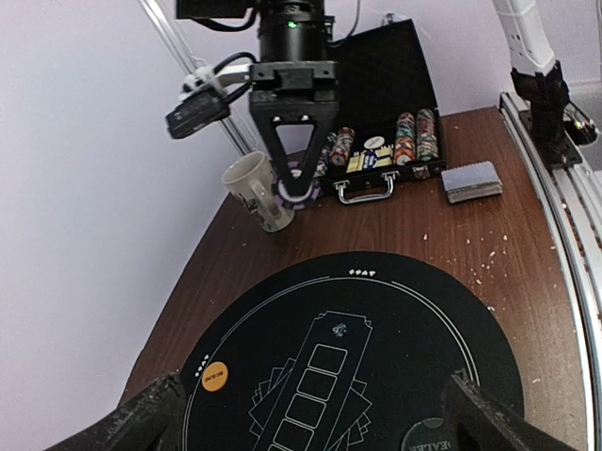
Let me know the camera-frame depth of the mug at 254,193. 54.3 cm from the camera.
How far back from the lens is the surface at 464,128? Close to 57.8 cm.
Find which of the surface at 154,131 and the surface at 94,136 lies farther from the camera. I'd go with the surface at 154,131.
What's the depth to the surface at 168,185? Looks like 68.0 cm.
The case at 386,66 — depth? Somewhere near 60.9 cm.
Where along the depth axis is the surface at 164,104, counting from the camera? The surface at 164,104 sits about 68.1 cm away.
